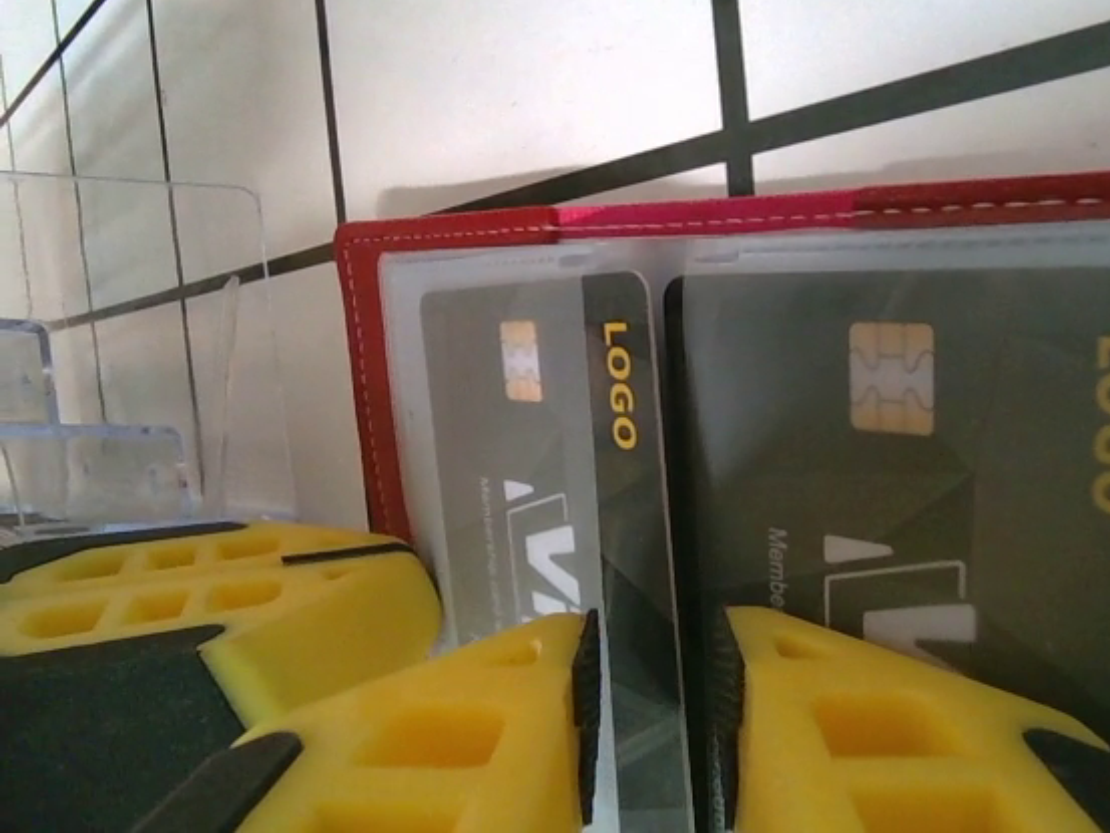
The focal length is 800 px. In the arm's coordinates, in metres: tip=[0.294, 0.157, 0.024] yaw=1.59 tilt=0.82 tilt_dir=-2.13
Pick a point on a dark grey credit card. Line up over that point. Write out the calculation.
Dark grey credit card: at (952, 466)
Going straight down, the gripper lands at: (677, 643)
Error right in the image ≈ 0.033 m
Error up in the image ≈ 0.025 m
Image right, in the arm's axes = (cos(yaw), sin(yaw)) = (cos(1.59), sin(1.59)) = (-0.019, 1.000)
Image up, in the arm's axes = (-sin(yaw), cos(yaw)) = (-1.000, -0.019)
Move = error right · image right + error up · image up = 0.033 · (-0.019, 1.000) + 0.025 · (-1.000, -0.019) = (-0.026, 0.033) m
Goal = tip + move = (0.294, 0.157) + (-0.026, 0.033) = (0.268, 0.190) m
Length of the move = √((-0.026)² + 0.033²) = 0.042 m
Lined up before the move (within 0.02 m)? 0.042 ≥ 0.02, so no
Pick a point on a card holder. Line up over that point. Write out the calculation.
Card holder: at (1018, 450)
Going straight down, the gripper lands at: (677, 643)
Error right in the image ≈ 0.039 m
Error up in the image ≈ 0.027 m
Image right, in the arm's axes = (cos(yaw), sin(yaw)) = (cos(1.59), sin(1.59)) = (-0.019, 1.000)
Image up, in the arm's axes = (-sin(yaw), cos(yaw)) = (-1.000, -0.019)
Move = error right · image right + error up · image up = 0.039 · (-0.019, 1.000) + 0.027 · (-1.000, -0.019) = (-0.028, 0.038) m
Goal = tip + move = (0.294, 0.157) + (-0.028, 0.038) = (0.266, 0.195) m
Length of the move = √((-0.028)² + 0.038²) = 0.047 m
Lined up before the move (within 0.02 m)? 0.047 ≥ 0.02, so no
